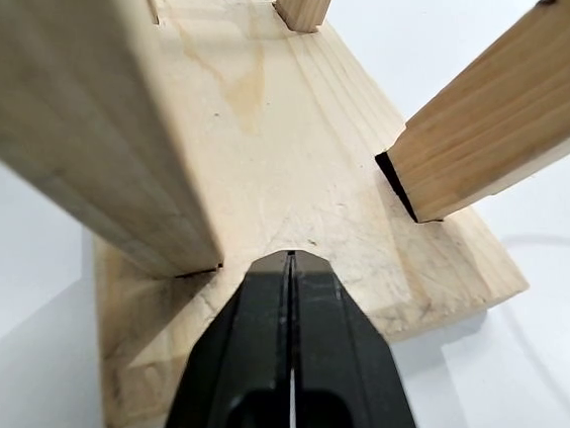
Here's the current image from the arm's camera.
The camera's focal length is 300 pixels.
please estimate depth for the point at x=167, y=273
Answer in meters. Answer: 0.093
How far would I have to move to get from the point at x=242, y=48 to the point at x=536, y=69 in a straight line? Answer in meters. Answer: 0.138
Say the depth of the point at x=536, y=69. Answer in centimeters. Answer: 9.4
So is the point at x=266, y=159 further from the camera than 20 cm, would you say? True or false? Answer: false
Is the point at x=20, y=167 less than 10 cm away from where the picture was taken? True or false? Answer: true
